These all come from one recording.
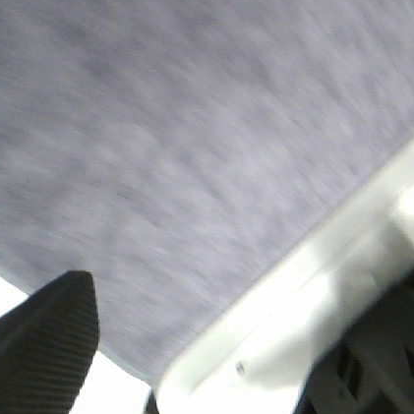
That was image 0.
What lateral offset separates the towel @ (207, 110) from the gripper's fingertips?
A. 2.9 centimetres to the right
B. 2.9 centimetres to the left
B
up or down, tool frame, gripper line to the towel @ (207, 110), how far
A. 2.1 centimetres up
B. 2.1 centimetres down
A
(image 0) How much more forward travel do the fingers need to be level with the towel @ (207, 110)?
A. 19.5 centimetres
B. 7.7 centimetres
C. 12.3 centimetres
C
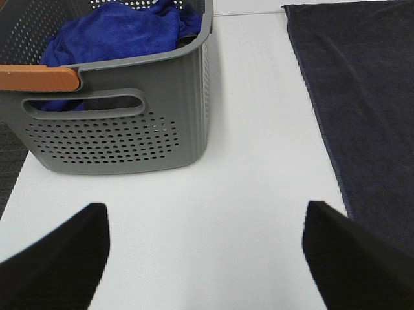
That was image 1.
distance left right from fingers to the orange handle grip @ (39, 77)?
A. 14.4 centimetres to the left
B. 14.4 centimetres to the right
A
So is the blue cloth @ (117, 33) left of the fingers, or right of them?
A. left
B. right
A
